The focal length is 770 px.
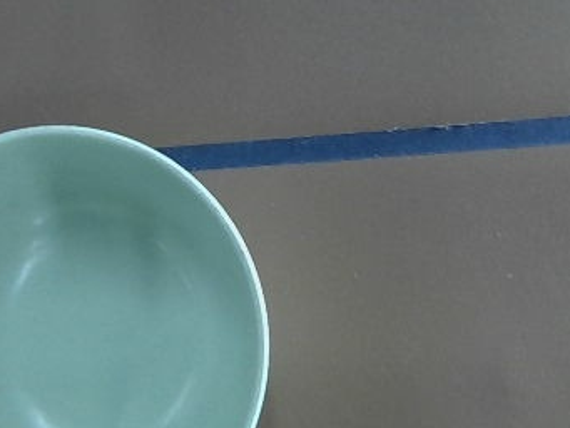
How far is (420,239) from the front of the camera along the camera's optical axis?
0.285 metres

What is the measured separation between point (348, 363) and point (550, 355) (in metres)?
0.072

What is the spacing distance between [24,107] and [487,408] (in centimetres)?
20.8

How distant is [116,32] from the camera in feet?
0.980

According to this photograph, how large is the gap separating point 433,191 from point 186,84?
0.102 metres

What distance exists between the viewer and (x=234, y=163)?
29.3 cm

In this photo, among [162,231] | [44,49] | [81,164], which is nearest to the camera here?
[81,164]

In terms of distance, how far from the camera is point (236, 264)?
0.246 meters

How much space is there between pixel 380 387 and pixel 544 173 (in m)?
0.098

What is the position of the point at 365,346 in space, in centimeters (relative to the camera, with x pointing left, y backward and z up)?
(-2.9, -28.5, -4.9)

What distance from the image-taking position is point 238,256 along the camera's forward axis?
0.794ft

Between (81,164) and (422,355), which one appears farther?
(422,355)

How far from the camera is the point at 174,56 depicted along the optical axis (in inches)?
11.66

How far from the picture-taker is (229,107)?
0.294 meters

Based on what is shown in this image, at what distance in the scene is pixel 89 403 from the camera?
0.286m

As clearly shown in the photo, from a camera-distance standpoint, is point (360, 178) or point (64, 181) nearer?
point (64, 181)

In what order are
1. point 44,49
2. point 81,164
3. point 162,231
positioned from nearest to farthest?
point 81,164 < point 162,231 < point 44,49

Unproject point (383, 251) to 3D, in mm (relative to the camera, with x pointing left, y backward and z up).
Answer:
(-36, -286, -14)

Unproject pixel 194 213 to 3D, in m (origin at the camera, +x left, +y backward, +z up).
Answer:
(0.029, -0.250, 0.000)

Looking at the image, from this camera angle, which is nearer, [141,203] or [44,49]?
[141,203]

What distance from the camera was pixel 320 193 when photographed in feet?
0.949

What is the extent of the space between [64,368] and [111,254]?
0.046 meters

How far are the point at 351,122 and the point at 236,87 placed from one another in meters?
0.046
